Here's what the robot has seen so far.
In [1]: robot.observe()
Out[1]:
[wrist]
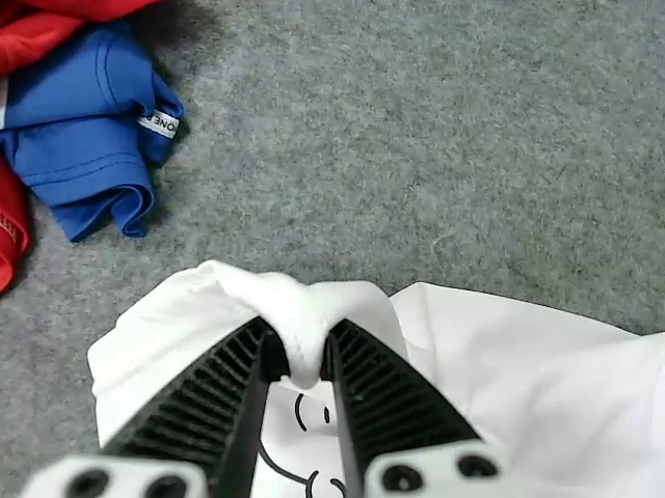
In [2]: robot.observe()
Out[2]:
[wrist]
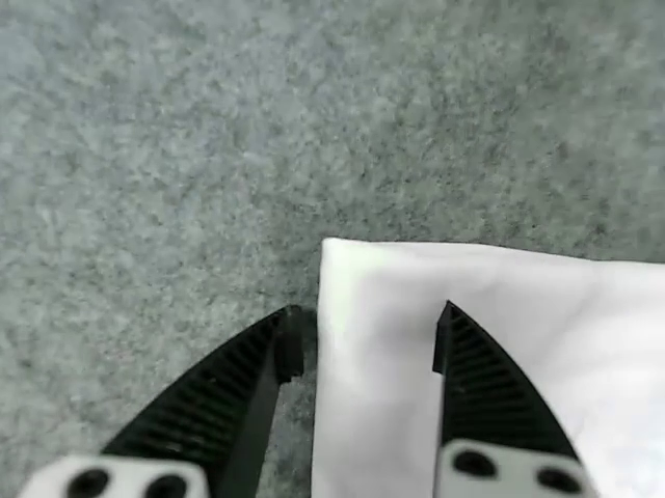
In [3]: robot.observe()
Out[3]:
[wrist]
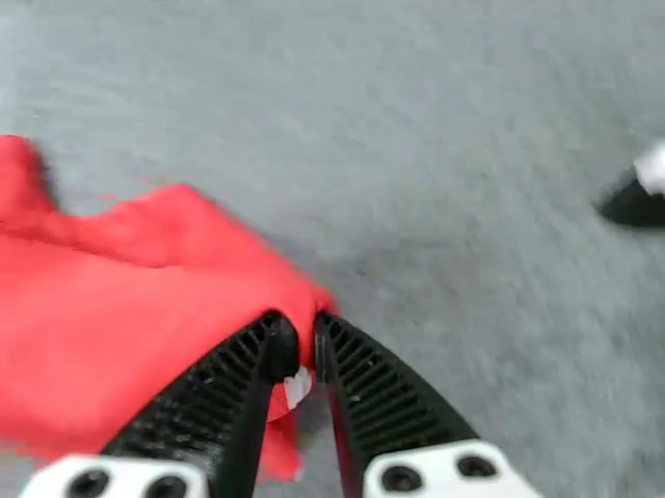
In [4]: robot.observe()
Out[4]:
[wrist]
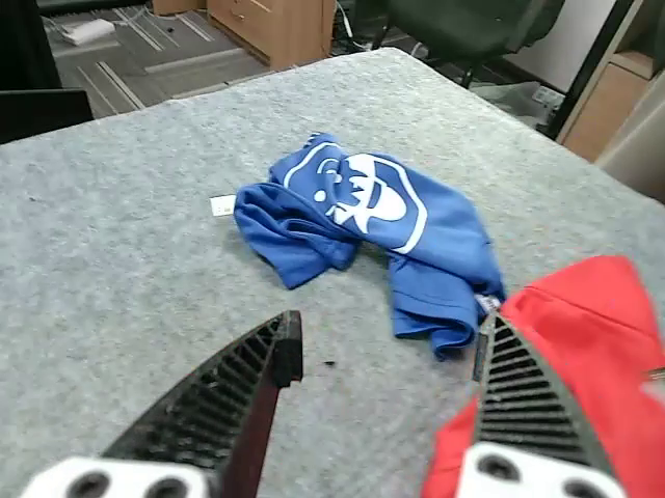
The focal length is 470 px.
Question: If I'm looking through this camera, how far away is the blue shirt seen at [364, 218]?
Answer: Approx. 384 mm

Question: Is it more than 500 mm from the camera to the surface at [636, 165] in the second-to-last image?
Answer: No

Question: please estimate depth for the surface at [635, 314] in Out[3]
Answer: Approx. 322 mm

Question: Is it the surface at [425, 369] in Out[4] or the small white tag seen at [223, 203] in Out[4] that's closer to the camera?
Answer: The surface at [425, 369] in Out[4]

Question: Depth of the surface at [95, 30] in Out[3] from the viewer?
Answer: Approx. 453 mm

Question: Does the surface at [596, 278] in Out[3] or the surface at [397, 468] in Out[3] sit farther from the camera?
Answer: The surface at [596, 278] in Out[3]

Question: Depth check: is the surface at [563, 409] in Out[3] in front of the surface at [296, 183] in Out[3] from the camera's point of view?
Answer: Yes

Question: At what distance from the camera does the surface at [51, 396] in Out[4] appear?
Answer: Approx. 316 mm

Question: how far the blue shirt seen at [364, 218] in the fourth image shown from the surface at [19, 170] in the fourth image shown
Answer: Approx. 354 mm

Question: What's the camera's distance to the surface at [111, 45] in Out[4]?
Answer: Approx. 2061 mm

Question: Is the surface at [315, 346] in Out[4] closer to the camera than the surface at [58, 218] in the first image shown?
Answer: No

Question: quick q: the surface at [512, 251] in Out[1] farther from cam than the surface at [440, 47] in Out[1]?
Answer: No

